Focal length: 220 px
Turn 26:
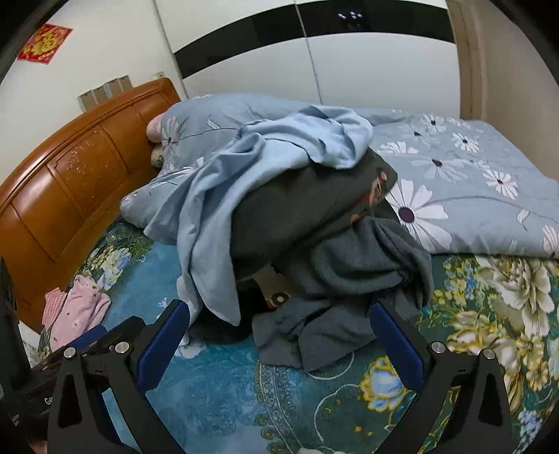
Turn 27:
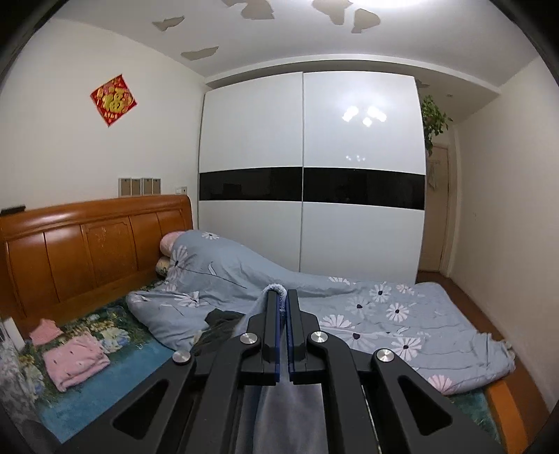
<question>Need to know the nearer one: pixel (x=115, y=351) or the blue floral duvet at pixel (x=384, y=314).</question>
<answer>Pixel (x=115, y=351)</answer>
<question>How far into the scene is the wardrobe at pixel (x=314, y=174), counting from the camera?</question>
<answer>About 1.704 m</answer>
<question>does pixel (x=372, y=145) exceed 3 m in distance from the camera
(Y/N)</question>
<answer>N</answer>
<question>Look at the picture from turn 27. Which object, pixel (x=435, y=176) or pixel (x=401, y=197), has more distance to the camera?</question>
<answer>Pixel (x=435, y=176)</answer>
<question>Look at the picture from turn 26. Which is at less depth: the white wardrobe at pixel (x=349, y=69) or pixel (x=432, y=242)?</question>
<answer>Pixel (x=432, y=242)</answer>
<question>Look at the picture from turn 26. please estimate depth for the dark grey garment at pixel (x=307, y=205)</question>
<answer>About 0.211 m</answer>
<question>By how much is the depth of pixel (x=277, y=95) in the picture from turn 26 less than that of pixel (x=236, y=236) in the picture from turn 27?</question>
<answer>0.737 m</answer>
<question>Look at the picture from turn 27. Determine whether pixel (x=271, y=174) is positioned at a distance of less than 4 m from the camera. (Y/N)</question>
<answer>Y</answer>
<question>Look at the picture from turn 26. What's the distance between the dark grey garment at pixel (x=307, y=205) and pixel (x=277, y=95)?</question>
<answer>About 1.495 m</answer>
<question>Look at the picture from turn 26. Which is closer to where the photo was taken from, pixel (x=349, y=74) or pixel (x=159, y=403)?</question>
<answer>Pixel (x=159, y=403)</answer>
